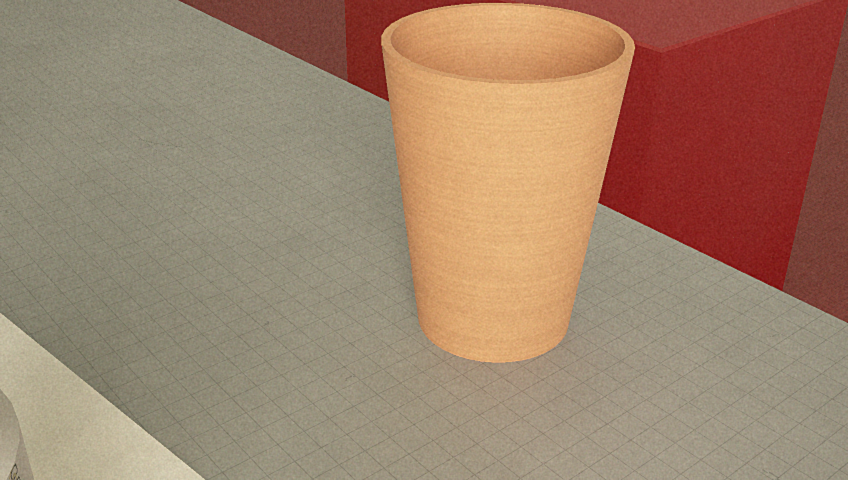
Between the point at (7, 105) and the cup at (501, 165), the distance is 36 cm.
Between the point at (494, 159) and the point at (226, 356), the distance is 12 cm.
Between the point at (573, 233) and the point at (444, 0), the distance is 131 cm.
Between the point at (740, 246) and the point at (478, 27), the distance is 138 cm.
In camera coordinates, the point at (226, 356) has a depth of 34 cm.
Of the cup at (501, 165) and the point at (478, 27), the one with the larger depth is the point at (478, 27).
